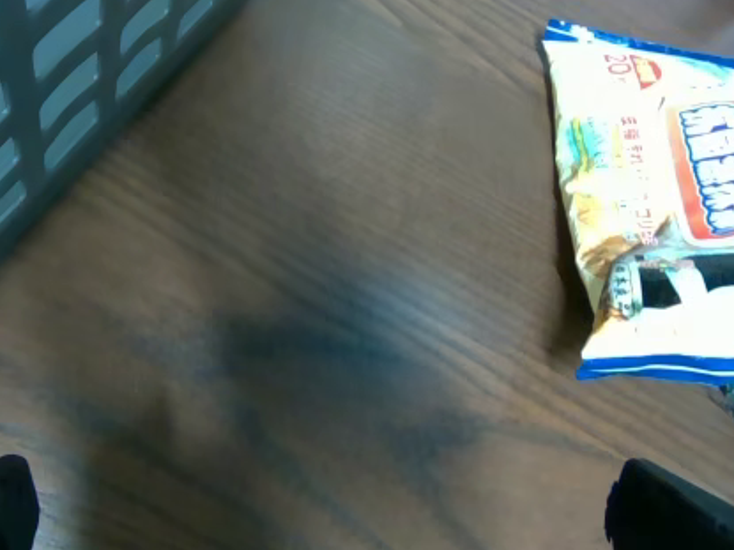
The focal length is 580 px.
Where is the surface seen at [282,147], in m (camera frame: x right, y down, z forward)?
(-0.038, -0.056, 0.252)

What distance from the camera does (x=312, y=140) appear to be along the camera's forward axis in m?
0.259

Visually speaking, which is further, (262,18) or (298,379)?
(262,18)

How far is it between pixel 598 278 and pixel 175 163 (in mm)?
182

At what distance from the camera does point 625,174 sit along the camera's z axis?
0.275 m

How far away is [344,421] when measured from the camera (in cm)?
21.4

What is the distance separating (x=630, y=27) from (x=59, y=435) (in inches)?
15.76

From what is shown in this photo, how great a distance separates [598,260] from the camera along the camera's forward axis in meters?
0.253

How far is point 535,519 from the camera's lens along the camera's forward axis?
226mm

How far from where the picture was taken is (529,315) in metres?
0.263

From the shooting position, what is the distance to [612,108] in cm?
29.7

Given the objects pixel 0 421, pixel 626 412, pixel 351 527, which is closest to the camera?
pixel 0 421

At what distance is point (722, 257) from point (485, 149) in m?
0.116

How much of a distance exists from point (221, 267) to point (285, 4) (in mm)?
149

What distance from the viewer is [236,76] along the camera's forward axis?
10.15 inches

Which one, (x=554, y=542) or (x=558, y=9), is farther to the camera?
(x=558, y=9)

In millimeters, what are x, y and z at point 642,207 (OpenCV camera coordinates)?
(123, -30, 265)
